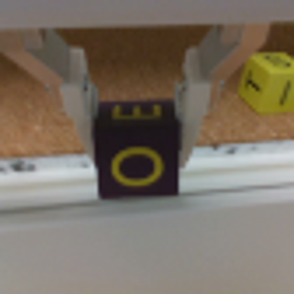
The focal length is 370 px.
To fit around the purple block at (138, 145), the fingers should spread 1.4 in.
